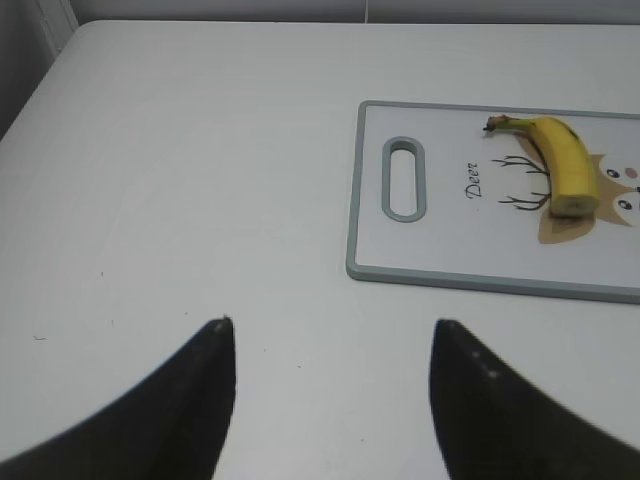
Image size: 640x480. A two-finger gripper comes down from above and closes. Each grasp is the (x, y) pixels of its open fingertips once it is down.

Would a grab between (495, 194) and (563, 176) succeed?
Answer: No

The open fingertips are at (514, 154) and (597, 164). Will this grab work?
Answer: Yes

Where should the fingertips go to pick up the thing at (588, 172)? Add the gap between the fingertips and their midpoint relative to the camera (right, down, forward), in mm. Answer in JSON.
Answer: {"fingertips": [[520, 186], [592, 156]], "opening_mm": 85, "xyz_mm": [217, -50, 459]}

